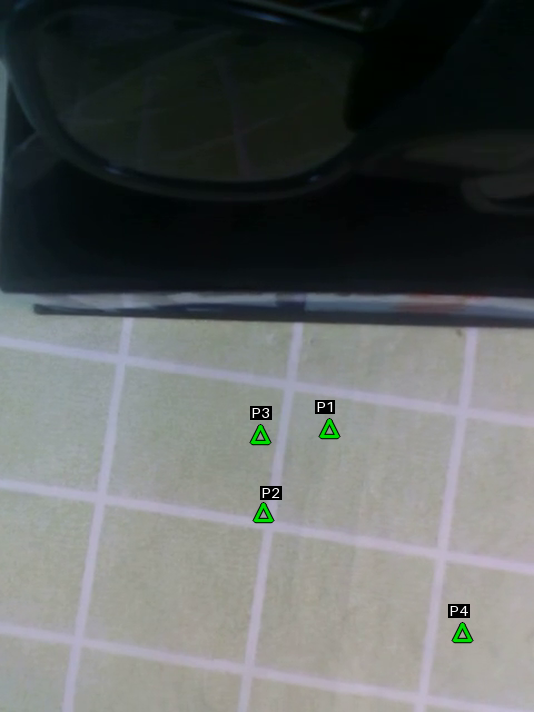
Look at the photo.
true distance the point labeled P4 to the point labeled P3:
3.2 inches
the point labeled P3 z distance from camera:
7.8 inches
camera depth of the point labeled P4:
7.7 inches
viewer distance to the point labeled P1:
7.8 inches
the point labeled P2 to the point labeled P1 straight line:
1.2 inches
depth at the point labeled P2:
7.8 inches
